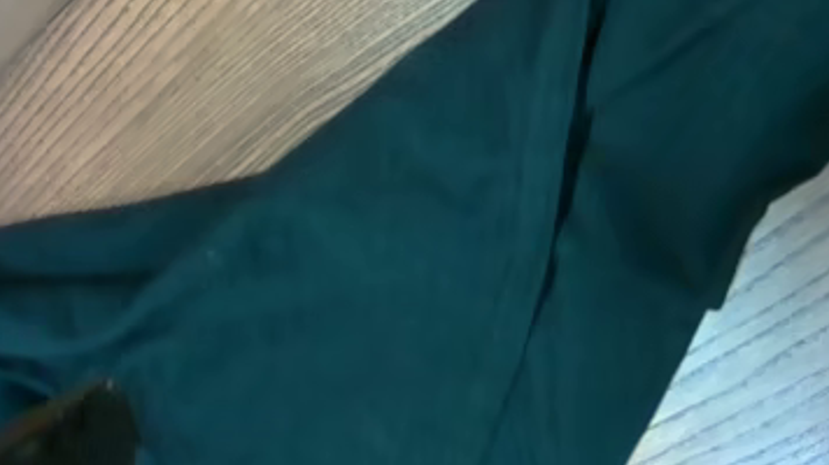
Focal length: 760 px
the dark fabric at column 383, row 322 sideways correction ... left 0.050 m
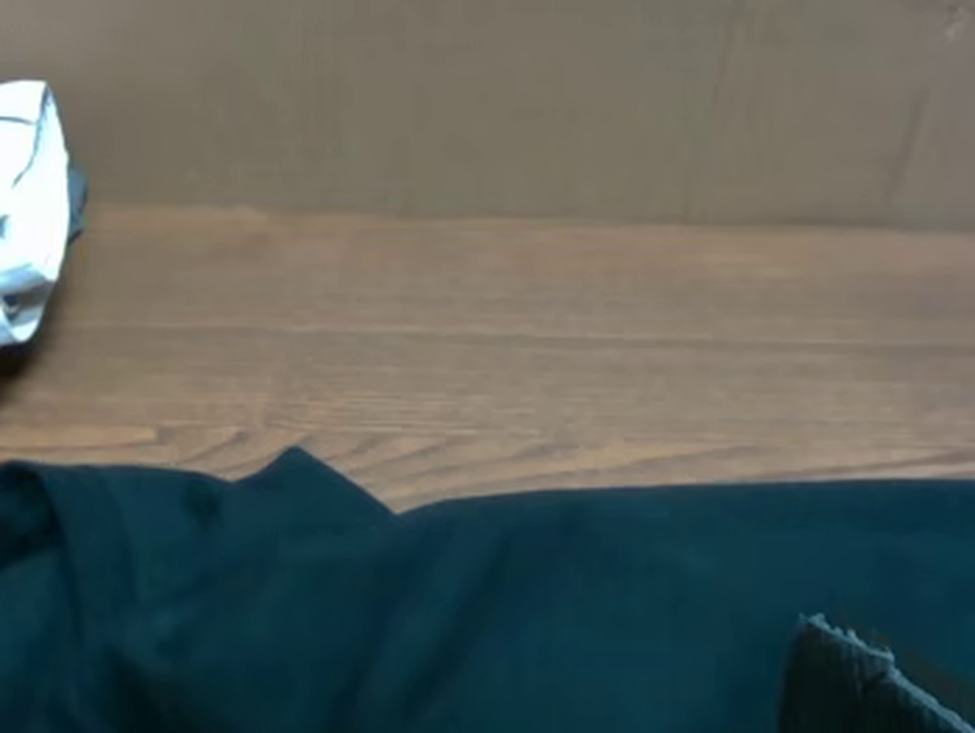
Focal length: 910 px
the black garment at column 235, row 653 sideways correction ... left 0.032 m
